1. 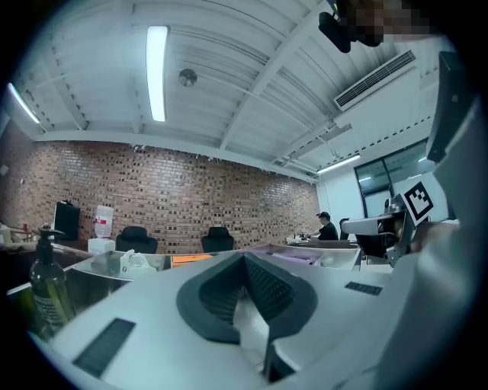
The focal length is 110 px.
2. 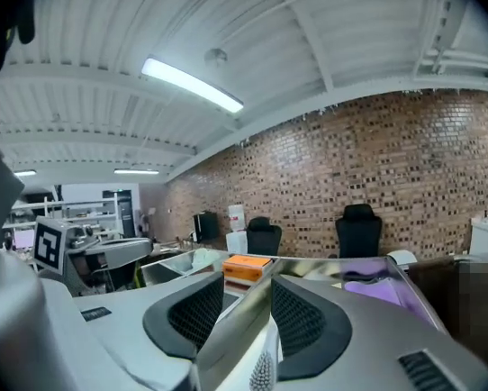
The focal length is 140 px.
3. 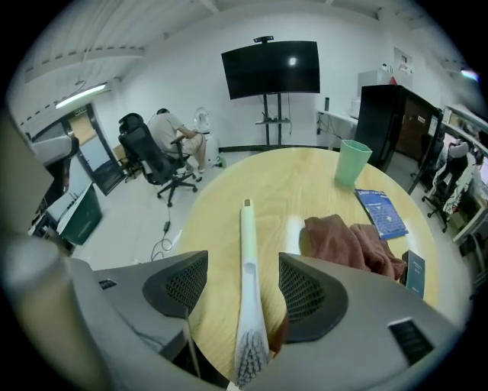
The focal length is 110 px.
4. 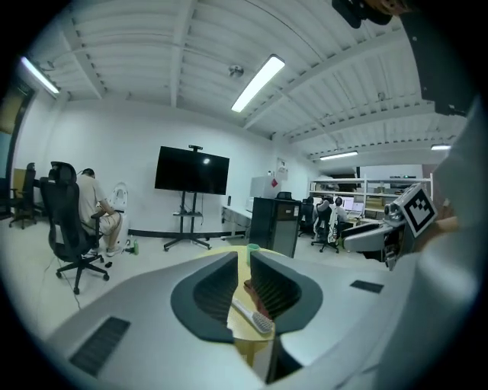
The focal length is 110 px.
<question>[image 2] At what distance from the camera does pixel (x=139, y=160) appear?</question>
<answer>4.96 m.</answer>
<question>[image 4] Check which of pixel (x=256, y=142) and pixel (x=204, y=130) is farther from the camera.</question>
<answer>Pixel (x=256, y=142).</answer>
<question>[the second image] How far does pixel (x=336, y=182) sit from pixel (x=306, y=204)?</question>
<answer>0.69 m.</answer>
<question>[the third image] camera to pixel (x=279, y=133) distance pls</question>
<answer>2.30 m.</answer>
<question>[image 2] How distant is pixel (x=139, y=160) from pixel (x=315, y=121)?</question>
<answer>6.42 m.</answer>
